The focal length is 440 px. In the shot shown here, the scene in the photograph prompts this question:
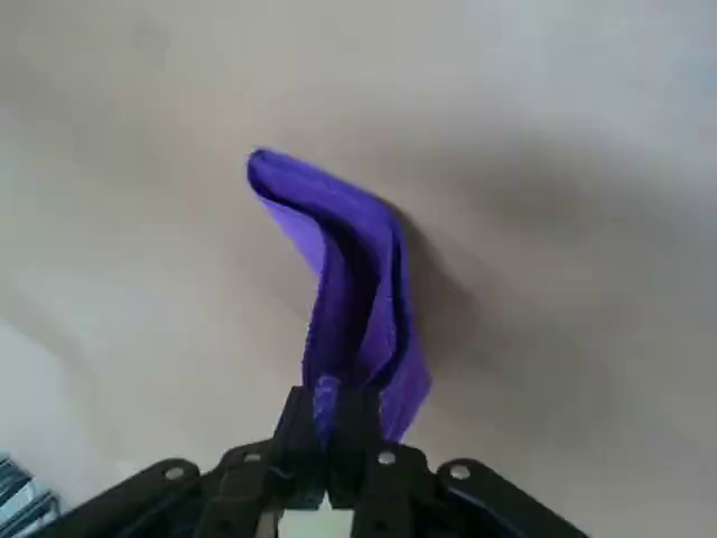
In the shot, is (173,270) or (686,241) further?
(173,270)

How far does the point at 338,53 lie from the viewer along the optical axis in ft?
0.86

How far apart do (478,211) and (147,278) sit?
0.31m

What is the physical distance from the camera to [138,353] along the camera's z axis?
1.497 feet

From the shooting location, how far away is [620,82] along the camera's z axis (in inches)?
8.44

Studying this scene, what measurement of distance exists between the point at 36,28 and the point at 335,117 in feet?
0.91

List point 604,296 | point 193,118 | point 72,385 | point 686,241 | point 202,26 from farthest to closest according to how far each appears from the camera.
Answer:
point 72,385
point 193,118
point 202,26
point 604,296
point 686,241

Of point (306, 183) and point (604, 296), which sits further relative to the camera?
point (306, 183)

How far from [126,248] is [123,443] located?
28.3 centimetres

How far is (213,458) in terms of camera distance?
47.2cm

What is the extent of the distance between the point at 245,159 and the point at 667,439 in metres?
0.34

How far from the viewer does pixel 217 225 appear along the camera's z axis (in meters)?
0.35

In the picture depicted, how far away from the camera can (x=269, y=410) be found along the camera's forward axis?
0.41 m

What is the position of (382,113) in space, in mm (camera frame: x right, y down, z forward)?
(13, -99, 266)

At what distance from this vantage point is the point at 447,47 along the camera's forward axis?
0.24 metres

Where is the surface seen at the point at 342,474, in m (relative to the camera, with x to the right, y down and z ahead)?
(-0.005, 0.052, 0.111)

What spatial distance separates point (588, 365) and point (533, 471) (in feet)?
0.32

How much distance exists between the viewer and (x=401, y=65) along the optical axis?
25.2 cm

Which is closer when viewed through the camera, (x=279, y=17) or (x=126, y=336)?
(x=279, y=17)

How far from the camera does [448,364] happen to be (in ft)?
1.02

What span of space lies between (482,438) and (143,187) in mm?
342

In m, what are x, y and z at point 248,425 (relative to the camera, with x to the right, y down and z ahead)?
(-0.112, 0.150, 0.427)

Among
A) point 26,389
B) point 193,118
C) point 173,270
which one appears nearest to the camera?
point 193,118
